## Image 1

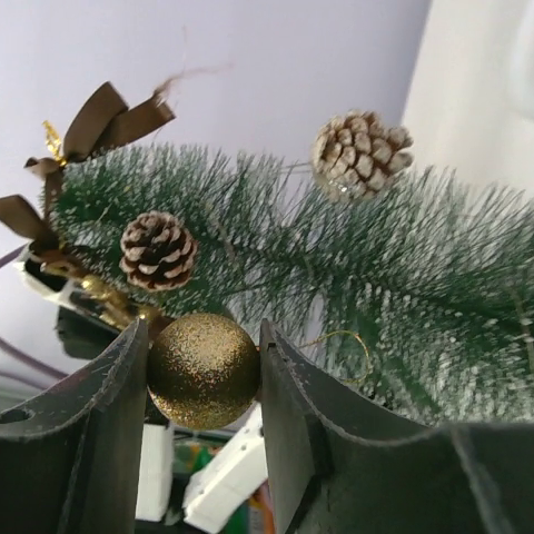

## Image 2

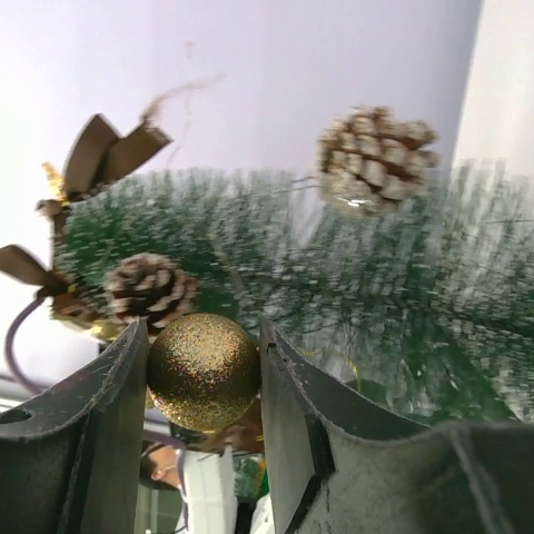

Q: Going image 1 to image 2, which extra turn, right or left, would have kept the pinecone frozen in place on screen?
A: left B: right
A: B: right
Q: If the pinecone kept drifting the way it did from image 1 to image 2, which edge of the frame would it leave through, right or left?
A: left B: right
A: B: right
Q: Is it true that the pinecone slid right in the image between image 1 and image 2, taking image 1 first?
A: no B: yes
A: B: yes
